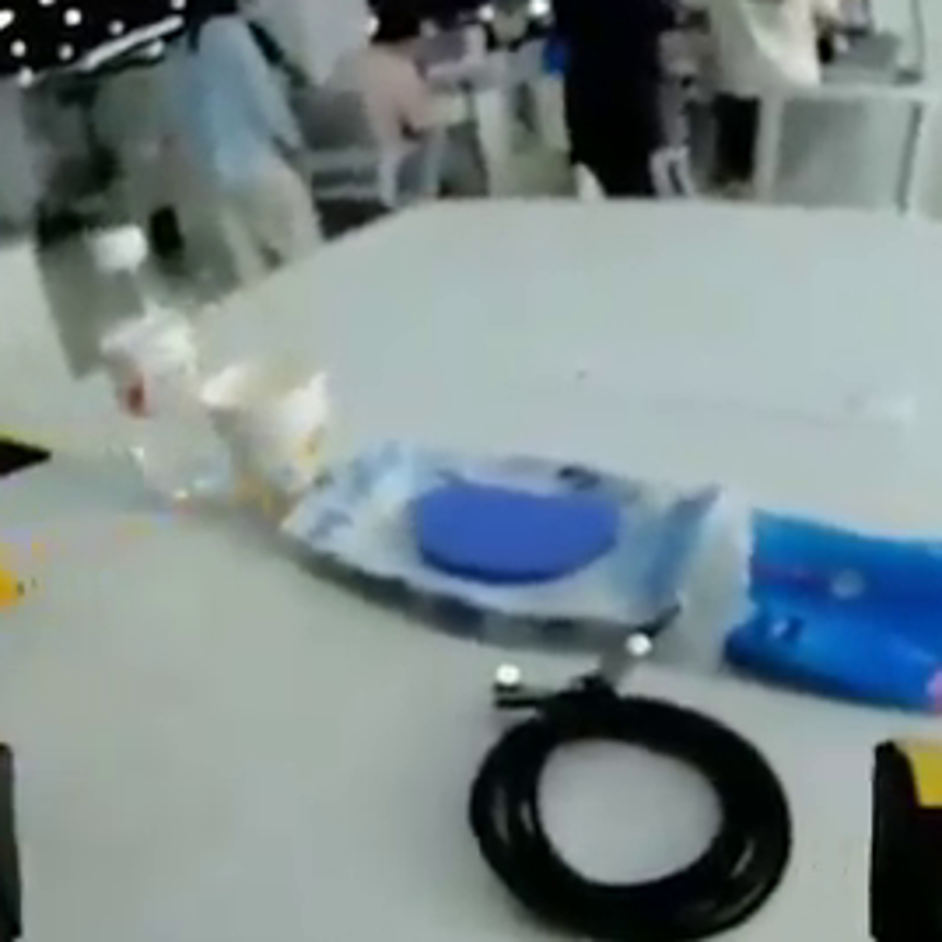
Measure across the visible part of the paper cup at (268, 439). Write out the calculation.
Physical size ~ 6.1 cm
Edge pixels: (222, 439), (327, 439)
Size in the image = 327 - 222 = 105 px
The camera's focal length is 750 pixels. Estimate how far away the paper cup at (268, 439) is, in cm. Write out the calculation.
Distance from the camera = focal length * physical size / size in the image = 750 * 6.1 / 105 = 43.6 cm
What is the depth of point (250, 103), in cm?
270.1
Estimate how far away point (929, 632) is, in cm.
24.6
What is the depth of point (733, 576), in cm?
28.7
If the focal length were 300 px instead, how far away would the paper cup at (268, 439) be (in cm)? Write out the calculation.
Distance from the camera = focal length * physical size / size in the image = 300 * 6.1 / 105 = 17.4 cm
